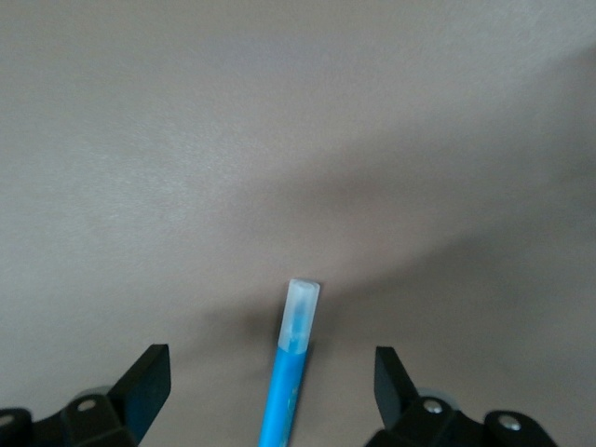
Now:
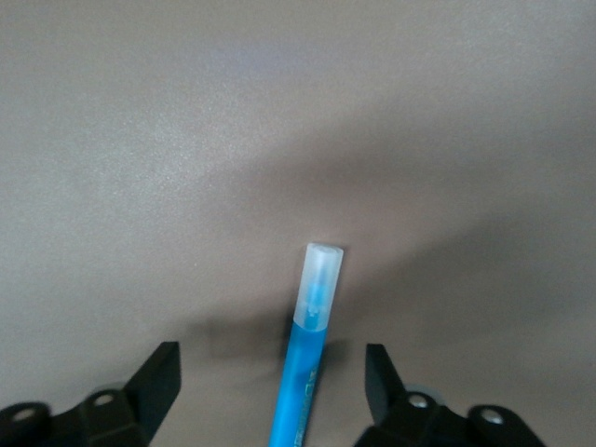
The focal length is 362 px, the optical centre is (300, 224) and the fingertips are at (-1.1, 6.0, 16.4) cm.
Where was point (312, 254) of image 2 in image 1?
[293, 290]
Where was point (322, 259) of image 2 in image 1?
[302, 294]
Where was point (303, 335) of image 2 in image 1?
[286, 356]
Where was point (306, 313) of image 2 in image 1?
[288, 339]
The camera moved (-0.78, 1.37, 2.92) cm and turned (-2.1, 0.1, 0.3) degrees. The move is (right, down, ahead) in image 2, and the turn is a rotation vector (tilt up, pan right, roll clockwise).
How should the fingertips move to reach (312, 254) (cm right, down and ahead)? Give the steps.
Match in image 1: (293, 290)
Lens distortion: small
With the camera's turn undone = (293, 290) rotated by (2.1, -0.1, -0.3) degrees = (293, 276)
Shift in y = 276 - 254 = 22 px
Pixels from centre = 276 - 224 = 52 px
Depth = (focal length * move down - pixels from centre * move ahead) / shift = (362 * 1.37 - 52 * 2.92) / 22 = (495.94 - 151.84) / 22 = 344.1 / 22 = 15.6 cm
Right of the camera = (x - centre x) * depth / focal length = (312 - 300) * 15.6 / 362 = 0.5 cm
Down from the camera = (y - centre y) * depth / focal length = (254 - 224) * 15.6 / 362 = 1.3 cm
From the fingertips = (right, down, depth) - fingertips = (0.5, 1.3, 15.6) - (-1.1, 6.0, 16.4) = (1.6, -4.7, -0.8) cm
Is that point where the fingertips would close? no
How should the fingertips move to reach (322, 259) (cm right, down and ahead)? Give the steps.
Match in image 1: (302, 294)
Lens distortion: small
With the camera's turn undone = (302, 294) rotated by (2.1, -0.1, -0.3) degrees = (302, 280)
Shift in y = 280 - 259 = 21 px
Pixels from centre = 280 - 224 = 56 px
Depth = (focal length * move down - pixels from centre * move ahead) / shift = (362 * 1.37 - 56 * 2.92) / 21 = (495.94 - 163.52) / 21 = 332.42 / 21 = 15.8 cm
Right of the camera = (x - centre x) * depth / focal length = (322 - 300) * 15.8 / 362 = 1.0 cm
Down from the camera = (y - centre y) * depth / focal length = (259 - 224) * 15.8 / 362 = 1.5 cm
From the fingertips = (right, down, depth) - fingertips = (1.0, 1.5, 15.8) - (-1.1, 6.0, 16.4) = (2.1, -4.5, -0.6) cm
Is that point where the fingertips would close? no
